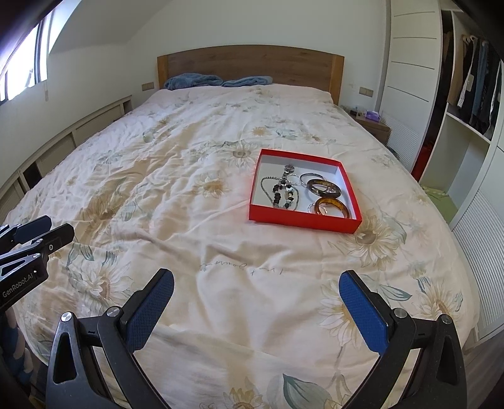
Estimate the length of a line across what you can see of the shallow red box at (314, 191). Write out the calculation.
Actual span ~ 21.9 cm
Opposite edges: (252, 184), (355, 197)
Span in pixels = sqrt((355 - 252)**2 + (197 - 184)**2) = 104 px
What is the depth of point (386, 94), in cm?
135.5
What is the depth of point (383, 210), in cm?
36.2
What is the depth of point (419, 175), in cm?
116.4
